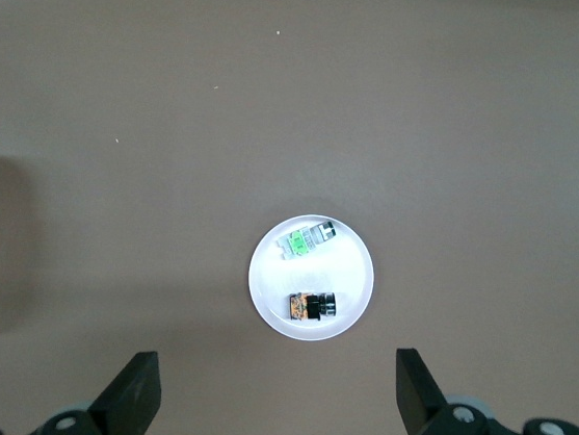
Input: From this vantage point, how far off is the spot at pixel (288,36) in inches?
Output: around 24.4 in
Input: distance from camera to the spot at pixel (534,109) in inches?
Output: around 24.7 in
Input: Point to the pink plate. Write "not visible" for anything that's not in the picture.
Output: not visible
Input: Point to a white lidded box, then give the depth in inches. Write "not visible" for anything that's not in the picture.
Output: not visible
